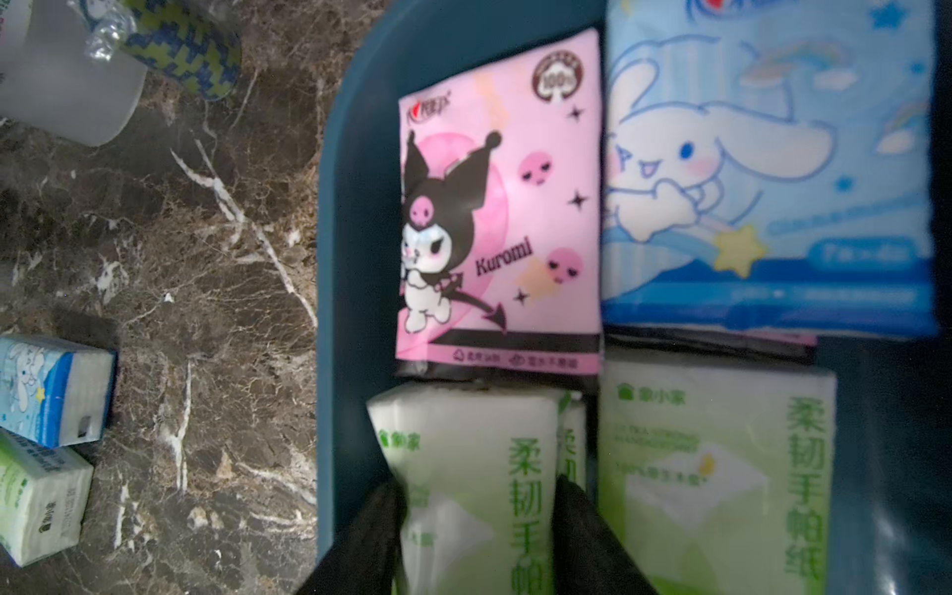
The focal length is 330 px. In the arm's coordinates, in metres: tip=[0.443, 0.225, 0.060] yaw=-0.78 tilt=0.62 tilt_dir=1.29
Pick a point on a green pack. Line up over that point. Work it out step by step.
Green pack: pixel (474, 438)
Spot straight below the gripper: (473, 496)
Error right in the picture ≈ 0.008 m
Error up in the picture ≈ 0.022 m
Picture right, in the arm's axes = (cos(yaw), sin(yaw)) = (cos(-0.78), sin(-0.78)) = (0.711, -0.703)
Picture up, in the arm's axes = (-sin(yaw), cos(yaw)) = (0.703, 0.711)
Move = error right * picture right + error up * picture up = 0.008 * (0.711, -0.703) + 0.022 * (0.703, 0.711) = (0.021, 0.010) m
Goal = tip + move = (0.443, 0.225) + (0.021, 0.010) = (0.464, 0.235) m
Distance to move = sqrt(0.021^2 + 0.010^2) = 0.023 m
Already lined up (within 0.02 m)? 0.023 >= 0.02, so no
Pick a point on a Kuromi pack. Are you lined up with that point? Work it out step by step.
Kuromi pack: pixel (497, 206)
Spot straight below the gripper: (473, 496)
Error right in the picture ≈ 0.012 m
Error up in the picture ≈ 0.072 m
Picture right, in the arm's axes = (cos(yaw), sin(yaw)) = (cos(-0.78), sin(-0.78)) = (0.711, -0.703)
Picture up, in the arm's axes = (-sin(yaw), cos(yaw)) = (0.703, 0.711)
Move = error right * picture right + error up * picture up = 0.012 * (0.711, -0.703) + 0.072 * (0.703, 0.711) = (0.059, 0.043) m
Goal = tip + move = (0.443, 0.225) + (0.059, 0.043) = (0.502, 0.268) m
Distance to move = sqrt(0.059^2 + 0.043^2) = 0.073 m
Lined up (within 0.02 m)? 0.073 >= 0.02, so no
